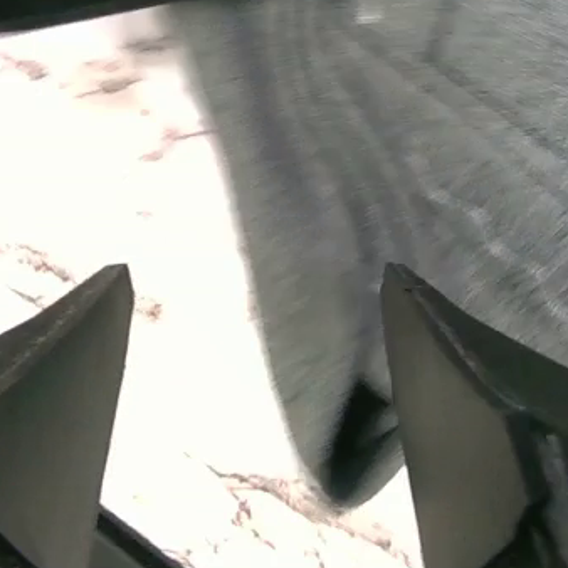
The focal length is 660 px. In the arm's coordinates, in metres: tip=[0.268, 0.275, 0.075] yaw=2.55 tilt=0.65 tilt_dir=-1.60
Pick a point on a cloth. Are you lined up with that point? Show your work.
Cloth: pixel (518, 76)
Going straight down, the gripper lands at: (335, 198)
Error right in the image: about 0.049 m
Error up in the image: about 0.040 m
Image right, in the arm's axes = (cos(yaw), sin(yaw)) = (cos(2.55), sin(2.55)) = (-0.830, 0.558)
Image up, in the arm's axes = (-sin(yaw), cos(yaw)) = (-0.558, -0.830)
Move = error right * image right + error up * image up = 0.049 * (-0.830, 0.558) + 0.040 * (-0.558, -0.830) = (-0.063, -0.006) m
New position = tip + move = (0.268, 0.275) + (-0.063, -0.006) = (0.205, 0.269) m
Distance to move = sqrt((-0.063)^2 + (-0.006)^2) = 0.063 m
Lined up (within 0.02 m)? 0.063 >= 0.02, so no
